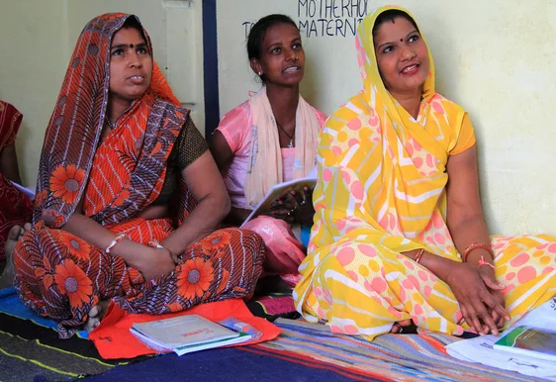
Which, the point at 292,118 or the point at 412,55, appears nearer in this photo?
the point at 412,55

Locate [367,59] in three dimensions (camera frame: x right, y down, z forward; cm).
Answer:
(37, -54, 315)

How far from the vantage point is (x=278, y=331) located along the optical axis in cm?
280

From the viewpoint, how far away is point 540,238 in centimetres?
306

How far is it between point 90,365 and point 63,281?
0.46 m

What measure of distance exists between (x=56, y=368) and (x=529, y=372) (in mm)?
1519

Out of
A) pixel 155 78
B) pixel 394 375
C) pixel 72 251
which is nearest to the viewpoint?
pixel 394 375

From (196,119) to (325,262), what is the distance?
2234 millimetres

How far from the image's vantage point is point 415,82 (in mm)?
3064

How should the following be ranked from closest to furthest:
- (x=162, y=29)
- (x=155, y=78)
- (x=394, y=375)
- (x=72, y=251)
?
(x=394, y=375), (x=72, y=251), (x=155, y=78), (x=162, y=29)

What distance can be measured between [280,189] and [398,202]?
1.82ft

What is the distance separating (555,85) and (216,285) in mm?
1601

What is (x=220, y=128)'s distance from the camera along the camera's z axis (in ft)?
12.8

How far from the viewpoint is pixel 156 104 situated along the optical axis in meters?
3.36

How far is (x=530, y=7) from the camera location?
3.10m

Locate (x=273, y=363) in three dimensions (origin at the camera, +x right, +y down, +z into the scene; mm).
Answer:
(-15, 566, 2482)

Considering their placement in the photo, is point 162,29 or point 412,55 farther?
point 162,29

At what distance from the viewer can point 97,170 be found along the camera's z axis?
3206 millimetres

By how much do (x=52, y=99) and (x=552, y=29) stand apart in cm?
363

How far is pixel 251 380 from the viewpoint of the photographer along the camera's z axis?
233 cm

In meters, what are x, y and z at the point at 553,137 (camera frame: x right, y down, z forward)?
(1.13, -0.22, 3.10)

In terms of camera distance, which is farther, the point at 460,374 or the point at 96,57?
the point at 96,57

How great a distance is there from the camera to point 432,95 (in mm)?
3188
